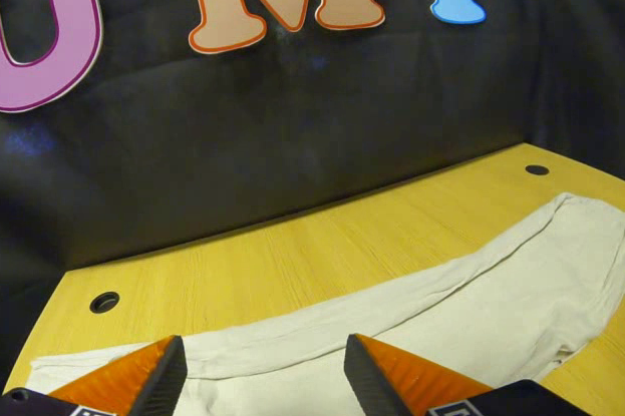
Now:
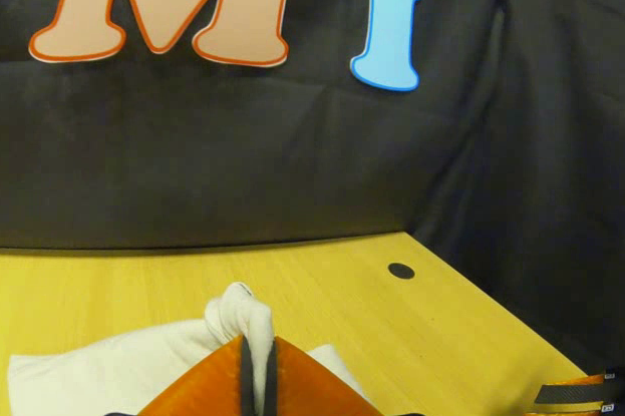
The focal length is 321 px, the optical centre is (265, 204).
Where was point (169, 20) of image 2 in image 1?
[292, 4]
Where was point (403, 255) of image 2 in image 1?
[532, 158]
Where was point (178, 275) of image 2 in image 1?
[368, 213]
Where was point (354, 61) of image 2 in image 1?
[433, 8]
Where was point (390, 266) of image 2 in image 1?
[527, 168]
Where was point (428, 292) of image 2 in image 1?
[566, 180]
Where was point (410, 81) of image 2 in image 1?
[479, 13]
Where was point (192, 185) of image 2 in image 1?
[355, 134]
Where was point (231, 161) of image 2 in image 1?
[379, 108]
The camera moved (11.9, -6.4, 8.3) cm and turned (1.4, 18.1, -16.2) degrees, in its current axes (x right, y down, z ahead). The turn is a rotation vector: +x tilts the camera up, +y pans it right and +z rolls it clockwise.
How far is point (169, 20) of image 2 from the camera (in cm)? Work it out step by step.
Same point in image 1: (292, 4)
Lens distortion: too large to triangulate
Depth by eye ≈ 31.4 cm
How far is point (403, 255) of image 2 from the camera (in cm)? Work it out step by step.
Same point in image 1: (532, 158)
Lens distortion: too large to triangulate
Depth by eye ≈ 58.5 cm
